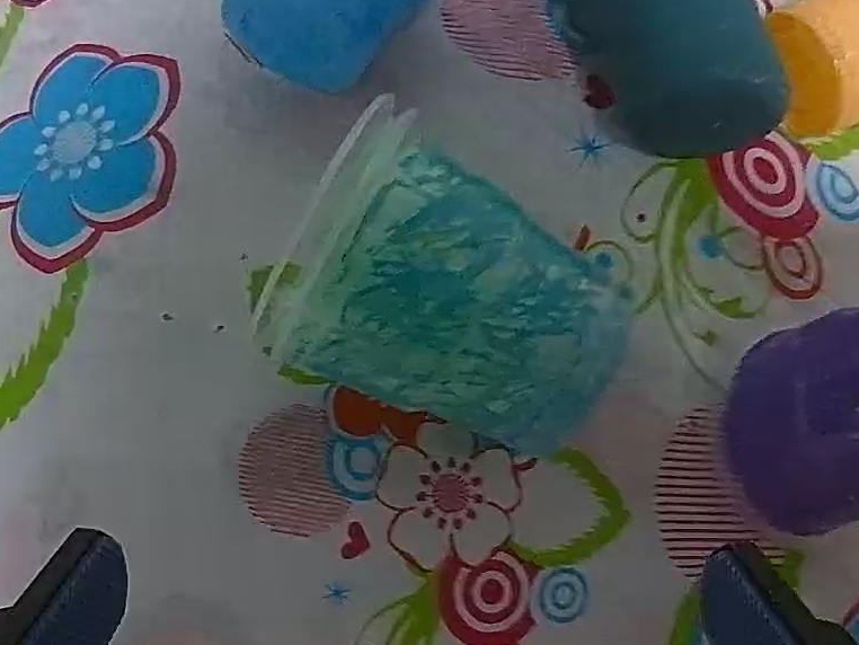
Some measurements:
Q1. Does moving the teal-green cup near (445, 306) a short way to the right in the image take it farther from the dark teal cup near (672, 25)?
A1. No

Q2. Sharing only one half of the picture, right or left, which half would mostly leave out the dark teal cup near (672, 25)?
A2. Left

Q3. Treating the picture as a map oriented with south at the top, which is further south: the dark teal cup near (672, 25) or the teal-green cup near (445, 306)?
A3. The dark teal cup

